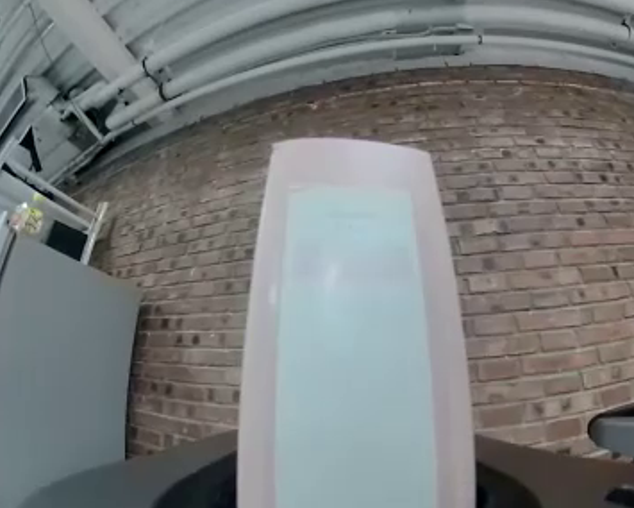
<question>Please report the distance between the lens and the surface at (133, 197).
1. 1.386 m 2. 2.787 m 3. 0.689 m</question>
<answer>1.</answer>
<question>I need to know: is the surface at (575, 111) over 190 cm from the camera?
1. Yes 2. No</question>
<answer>2.</answer>
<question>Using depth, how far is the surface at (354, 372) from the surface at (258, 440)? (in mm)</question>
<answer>31 mm</answer>
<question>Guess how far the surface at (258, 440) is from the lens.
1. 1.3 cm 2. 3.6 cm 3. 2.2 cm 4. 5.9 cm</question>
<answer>4.</answer>
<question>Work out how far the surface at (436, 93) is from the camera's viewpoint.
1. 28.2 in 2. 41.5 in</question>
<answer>2.</answer>
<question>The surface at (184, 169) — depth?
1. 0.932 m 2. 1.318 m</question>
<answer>2.</answer>
